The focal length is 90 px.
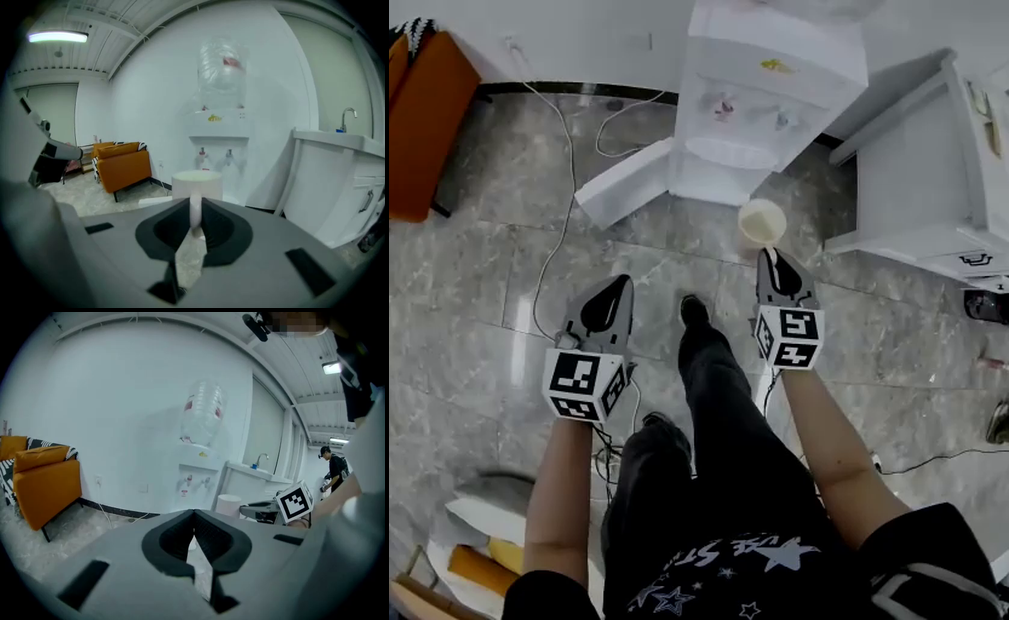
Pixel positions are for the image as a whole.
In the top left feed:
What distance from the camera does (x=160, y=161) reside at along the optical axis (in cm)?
116.4

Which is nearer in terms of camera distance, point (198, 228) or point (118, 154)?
point (198, 228)

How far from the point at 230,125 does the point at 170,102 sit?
0.84m

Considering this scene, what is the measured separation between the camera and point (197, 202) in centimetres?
10.1

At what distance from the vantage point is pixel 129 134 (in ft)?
4.88

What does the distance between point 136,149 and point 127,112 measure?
2.909ft

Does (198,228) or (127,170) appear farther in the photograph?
(127,170)

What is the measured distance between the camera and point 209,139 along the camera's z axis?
0.36 m

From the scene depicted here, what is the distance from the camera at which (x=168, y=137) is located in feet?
3.33

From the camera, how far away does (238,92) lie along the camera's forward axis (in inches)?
13.81

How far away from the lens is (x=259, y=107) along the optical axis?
0.55m

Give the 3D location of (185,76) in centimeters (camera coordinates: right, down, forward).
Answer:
(-8.6, -78.4, 77.3)

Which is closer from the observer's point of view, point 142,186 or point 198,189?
point 198,189

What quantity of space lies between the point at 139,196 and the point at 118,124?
172.2cm

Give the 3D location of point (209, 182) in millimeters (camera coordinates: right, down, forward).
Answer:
(20, 38, 115)

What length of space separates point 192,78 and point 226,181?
36.96 inches

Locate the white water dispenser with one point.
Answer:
[219, 120]

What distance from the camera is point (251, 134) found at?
11.42 inches
